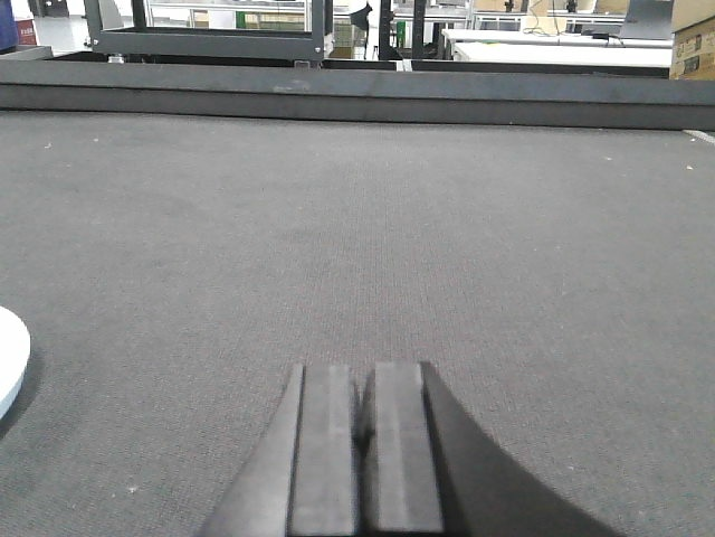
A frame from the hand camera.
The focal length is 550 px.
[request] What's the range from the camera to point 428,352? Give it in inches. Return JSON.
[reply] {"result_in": 15}
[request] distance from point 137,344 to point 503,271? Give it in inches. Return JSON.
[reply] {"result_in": 12}
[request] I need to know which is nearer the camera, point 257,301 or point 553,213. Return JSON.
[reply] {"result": "point 257,301"}
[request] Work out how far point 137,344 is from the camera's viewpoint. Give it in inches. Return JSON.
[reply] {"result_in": 15}
